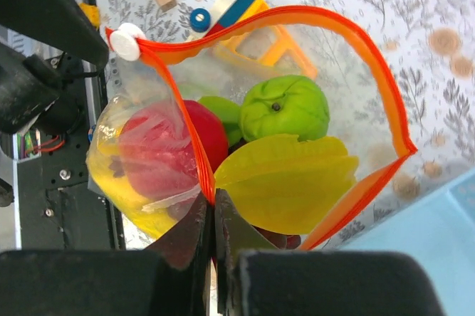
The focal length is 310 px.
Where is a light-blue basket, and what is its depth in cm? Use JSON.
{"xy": [453, 230], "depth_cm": 34.5}
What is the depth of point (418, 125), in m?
0.38
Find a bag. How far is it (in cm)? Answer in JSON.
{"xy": [234, 116], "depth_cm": 24.5}
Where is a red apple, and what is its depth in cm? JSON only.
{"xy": [155, 144], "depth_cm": 16.9}
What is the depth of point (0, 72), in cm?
29.5
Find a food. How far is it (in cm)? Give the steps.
Position in the image: (285, 105)
Edges: (240, 108), (327, 107)
Size in pixels = √((327 - 240)² + (108 - 107)²) = 87 px
Actual size ≈ 6.2 cm
Distance from the camera = focal length · actual size / size in pixels = 310 · 6.2 / 87 = 22.1 cm
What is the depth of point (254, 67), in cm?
40.6
